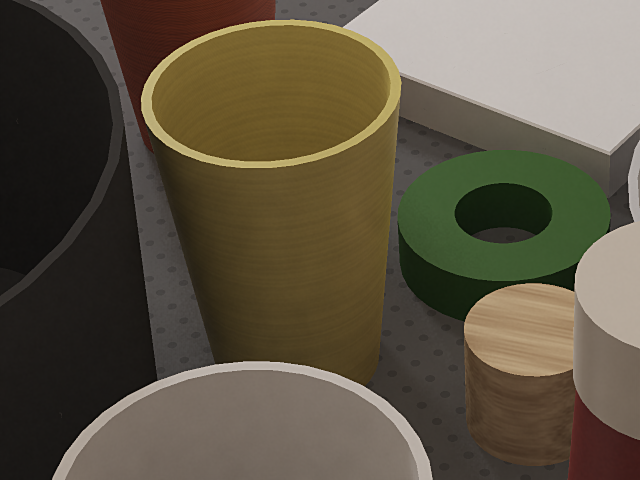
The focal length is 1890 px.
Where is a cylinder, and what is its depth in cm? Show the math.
Location: (521, 373)
Edge pixels: (519, 284), (520, 464)
Apparent span = sqrt((520 - 519)**2 + (464 - 284)**2) = 180 px
Real span ~ 5.3 cm
Distance from the camera = focal length * real span / apparent span = 1890 * 5.3 / 180 = 55.6 cm
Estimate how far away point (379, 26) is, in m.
0.709
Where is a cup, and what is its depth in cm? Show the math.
Location: (288, 220)
Edge pixels: (164, 189), (390, 208)
Apparent span = sqrt((390 - 164)**2 + (208 - 189)**2) = 227 px
Real span ~ 6.5 cm
Distance from the camera = focal length * real span / apparent span = 1890 * 6.5 / 227 = 54.1 cm
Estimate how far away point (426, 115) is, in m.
0.687
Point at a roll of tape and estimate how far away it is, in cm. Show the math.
Location: (496, 202)
Edge pixels: (399, 254), (607, 200)
Apparent span = sqrt((607 - 399)**2 + (254 - 200)**2) = 215 px
Real span ~ 7.1 cm
Distance from the camera = focal length * real span / apparent span = 1890 * 7.1 / 215 = 62.4 cm
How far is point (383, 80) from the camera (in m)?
0.544
